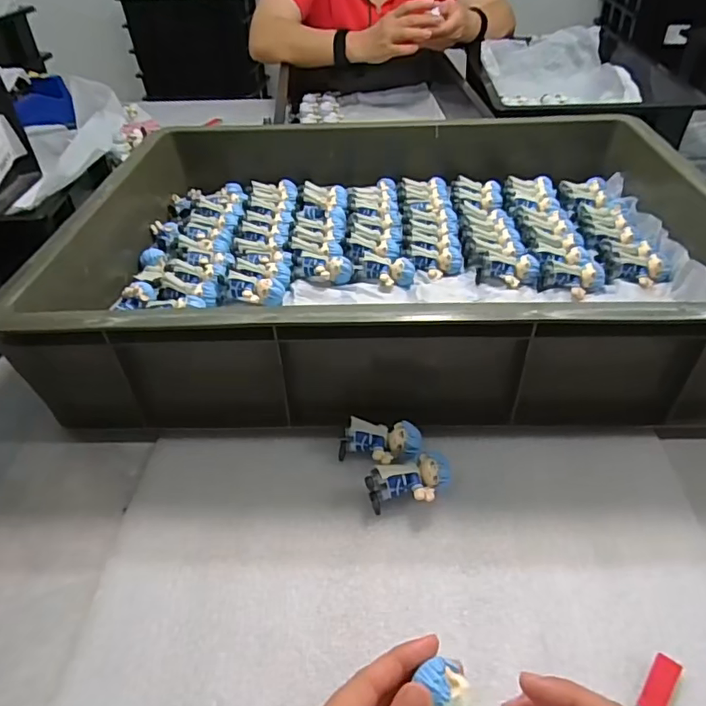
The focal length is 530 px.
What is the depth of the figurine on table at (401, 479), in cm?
38.4
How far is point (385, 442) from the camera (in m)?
0.402
